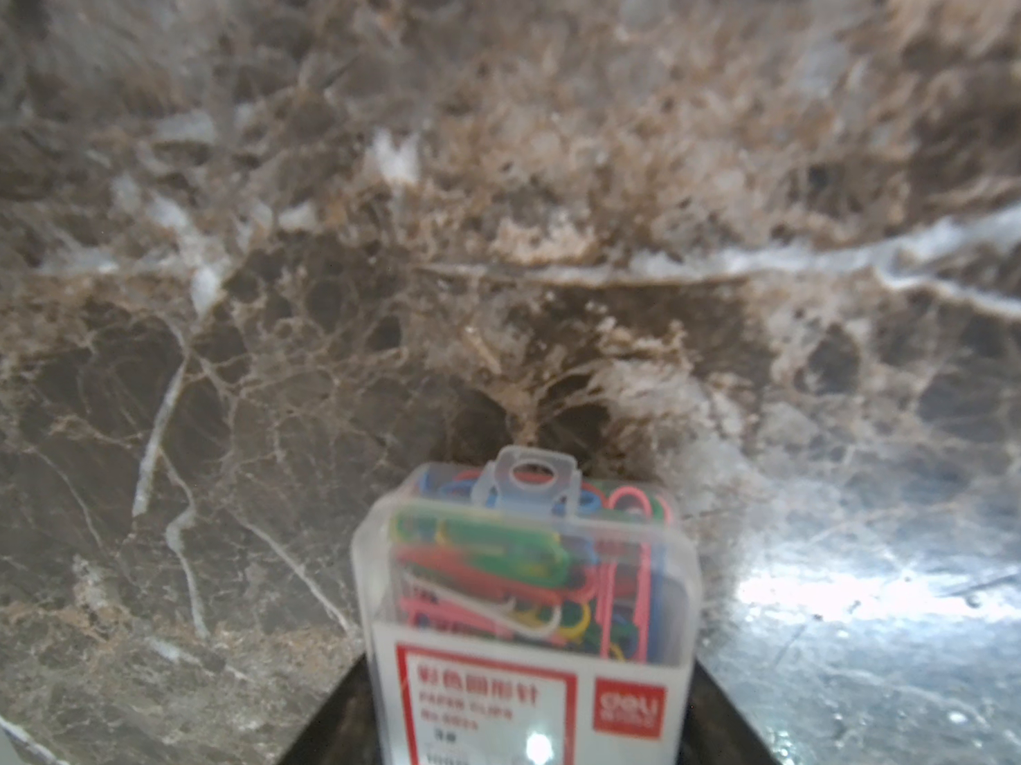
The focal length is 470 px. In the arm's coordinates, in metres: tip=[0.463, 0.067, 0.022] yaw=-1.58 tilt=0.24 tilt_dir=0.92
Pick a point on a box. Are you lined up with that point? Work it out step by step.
Box: pixel (545, 724)
Where the gripper would land: (524, 677)
Offset right in the image ≈ 0.008 m
Offset up in the image ≈ 0.013 m (measured parallel to the ground, though from here the point appears below the landing spot)
Image right, in the arm's axes = (cos(yaw), sin(yaw)) = (cos(-1.58), sin(-1.58)) = (-0.009, -1.000)
Image up, in the arm's axes = (-sin(yaw), cos(yaw)) = (1.000, -0.009)
Move = offset right × image right + offset up × image up = 0.008 × (-0.009, -1.000) + 0.013 × (1.000, -0.009) = (0.013, -0.008) m
Target = tip + move = (0.463, 0.067) + (0.013, -0.008) = (0.476, 0.059) m
Length of the move = √(0.013² + (-0.008)²) = 0.015 m
Lined up (within 0.02 m)? 0.015 < 0.02, so yes
